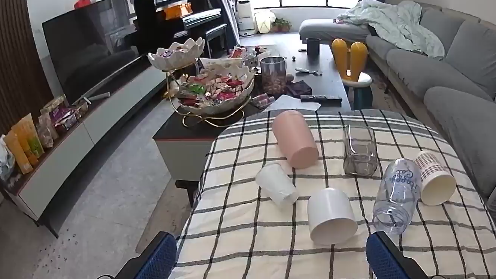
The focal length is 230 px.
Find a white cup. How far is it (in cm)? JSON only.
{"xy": [330, 217], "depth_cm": 28.3}
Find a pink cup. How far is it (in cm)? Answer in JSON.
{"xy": [297, 146], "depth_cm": 40.7}
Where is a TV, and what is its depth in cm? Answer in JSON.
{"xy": [102, 36], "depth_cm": 134.1}
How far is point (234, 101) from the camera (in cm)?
68.1
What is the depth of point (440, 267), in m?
0.26
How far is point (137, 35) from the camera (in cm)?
183.7
